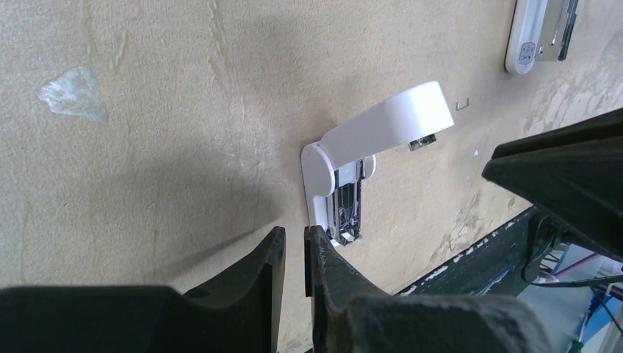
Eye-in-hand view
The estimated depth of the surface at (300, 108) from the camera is 149 mm.
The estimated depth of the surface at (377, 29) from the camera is 160 mm.
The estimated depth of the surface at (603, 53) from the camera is 329 mm.
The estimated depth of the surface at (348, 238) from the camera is 167 mm.
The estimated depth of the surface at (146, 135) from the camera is 117 mm.
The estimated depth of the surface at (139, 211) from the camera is 123 mm.
